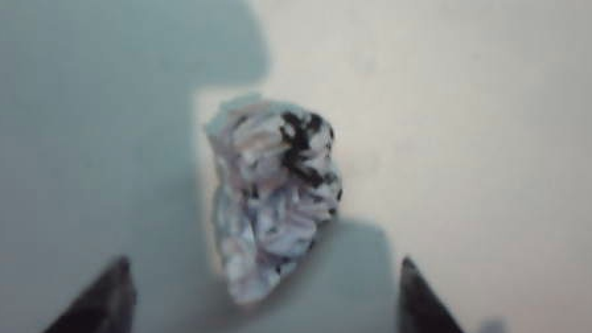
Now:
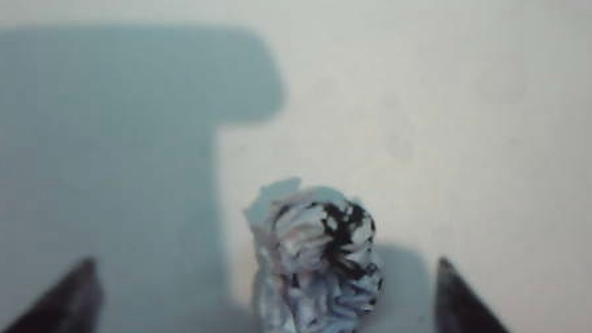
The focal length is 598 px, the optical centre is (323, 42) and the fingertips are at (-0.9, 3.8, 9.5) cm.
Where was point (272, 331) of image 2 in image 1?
[230, 238]
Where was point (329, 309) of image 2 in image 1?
[288, 218]
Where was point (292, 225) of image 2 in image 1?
[250, 133]
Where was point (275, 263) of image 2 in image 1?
[233, 174]
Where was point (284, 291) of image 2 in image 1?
[244, 204]
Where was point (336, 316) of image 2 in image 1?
[295, 224]
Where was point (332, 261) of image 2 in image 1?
[290, 168]
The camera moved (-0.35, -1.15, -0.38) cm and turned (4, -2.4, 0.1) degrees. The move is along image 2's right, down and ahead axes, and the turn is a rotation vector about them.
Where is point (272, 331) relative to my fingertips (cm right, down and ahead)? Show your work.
Match in image 1: (230, 238)
Lens distortion: small
With the camera's turn undone = (230, 238) rotated by (-4, 2.4, -0.1) degrees = (254, 284)
Disparity in y = 284 - 331 = -47 px
Pixels from centre = 284 - 42 = 242 px
Depth = (focal length * move down - pixels from centre * move ahead) / disparity = (598 * (-1.15) - 242 * (-0.38)) / (-47) = (-687.7 - (-91.96)) / (-47) = -595.74 / (-47) = 12.7 cm
Right of the camera = (x - centre x) * depth / focal length = (272 - 323) * 12.7 / 598 = -1.1 cm
Down from the camera = (y - centre y) * depth / focal length = (331 - 42) * 12.7 / 598 = 6.1 cm
From the fingertips = (right, down, depth) - fingertips = (-1.1, 6.1, 12.7) - (-0.9, 3.8, 9.5) = (-0.2, 2.3, 3.2) cm
Between the fingers? no
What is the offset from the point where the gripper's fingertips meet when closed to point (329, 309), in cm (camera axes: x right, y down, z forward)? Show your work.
Match in image 1: (288, 218)
Lens distortion: small
With the camera's turn undone = (288, 218) rotated by (-4, 2.4, -0.1) degrees = (313, 264)
Disparity in y = 264 - 309 = -45 px
Pixels from centre = 264 - 42 = 222 px
Depth = (focal length * move down - pixels from centre * move ahead) / disparity = (598 * (-1.15) - 222 * (-0.38)) / (-45) = (-687.7 - (-84.36)) / (-45) = -603.34 / (-45) = 13.4 cm
Right of the camera = (x - centre x) * depth / focal length = (329 - 323) * 13.4 / 598 = 0.1 cm
Down from the camera = (y - centre y) * depth / focal length = (309 - 42) * 13.4 / 598 = 6.0 cm
From the fingertips = (right, down, depth) - fingertips = (0.1, 6.0, 13.4) - (-0.9, 3.8, 9.5) = (1.0, 2.2, 3.9) cm
Between the fingers? no
